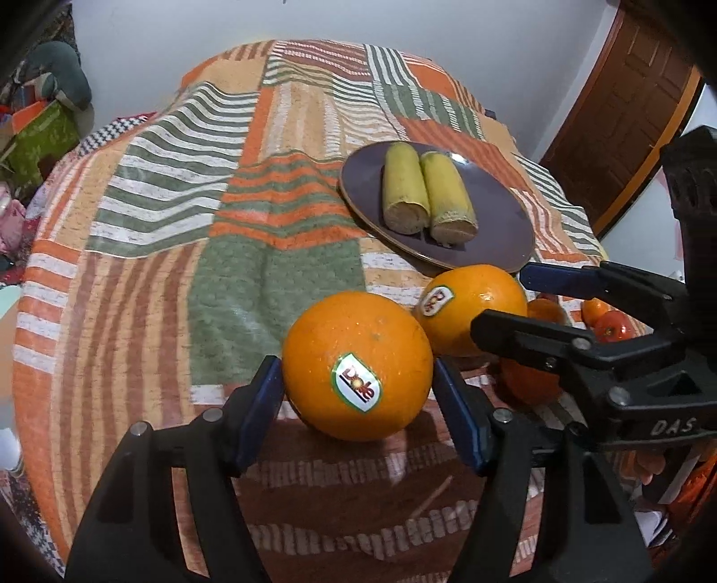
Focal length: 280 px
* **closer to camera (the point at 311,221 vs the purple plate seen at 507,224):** The point at 311,221
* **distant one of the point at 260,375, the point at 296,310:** The point at 296,310
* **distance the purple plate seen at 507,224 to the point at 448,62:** 145 centimeters
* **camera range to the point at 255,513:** 9 centimeters
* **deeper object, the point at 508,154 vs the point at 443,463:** The point at 508,154
